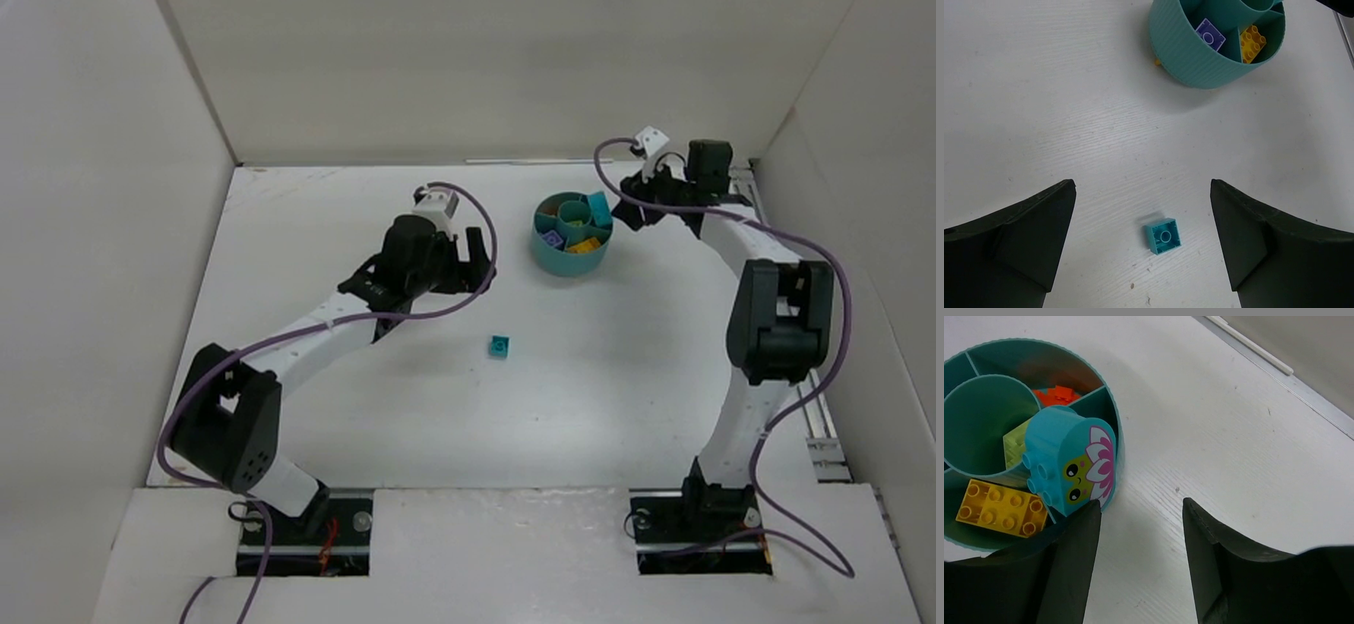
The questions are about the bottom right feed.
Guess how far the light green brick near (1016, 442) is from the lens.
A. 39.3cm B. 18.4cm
B
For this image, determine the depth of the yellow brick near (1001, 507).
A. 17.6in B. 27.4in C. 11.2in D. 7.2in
D
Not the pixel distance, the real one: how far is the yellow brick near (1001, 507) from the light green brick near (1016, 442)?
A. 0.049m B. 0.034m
A
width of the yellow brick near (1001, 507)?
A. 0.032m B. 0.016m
A
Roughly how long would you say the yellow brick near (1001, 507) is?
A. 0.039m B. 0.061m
B
